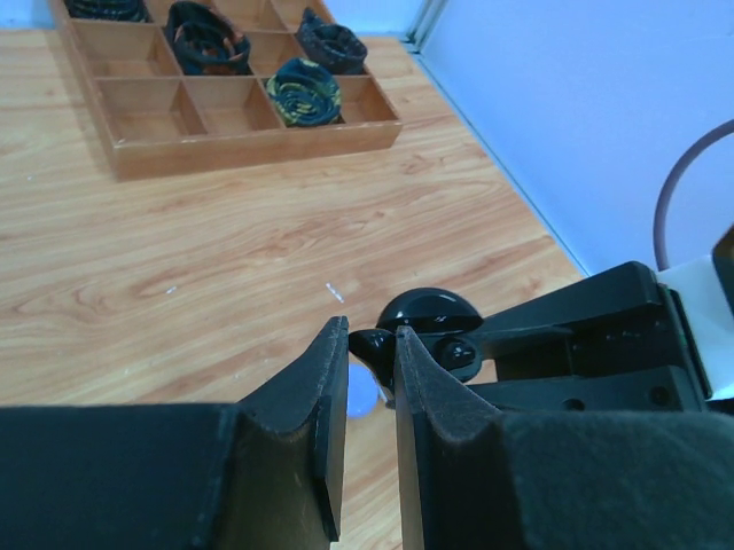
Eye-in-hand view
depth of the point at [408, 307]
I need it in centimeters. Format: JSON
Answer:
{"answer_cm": 18.8}
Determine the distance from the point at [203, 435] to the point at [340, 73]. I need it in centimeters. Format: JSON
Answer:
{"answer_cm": 61.9}
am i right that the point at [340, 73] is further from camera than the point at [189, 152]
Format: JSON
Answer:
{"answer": true}
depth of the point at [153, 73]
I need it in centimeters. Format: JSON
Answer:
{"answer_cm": 51.2}
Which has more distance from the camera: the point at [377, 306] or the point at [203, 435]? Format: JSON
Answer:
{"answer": "point at [377, 306]"}
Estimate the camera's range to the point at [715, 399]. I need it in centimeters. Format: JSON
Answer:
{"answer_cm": 18.6}
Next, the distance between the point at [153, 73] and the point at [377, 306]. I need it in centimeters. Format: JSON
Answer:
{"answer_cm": 37.3}
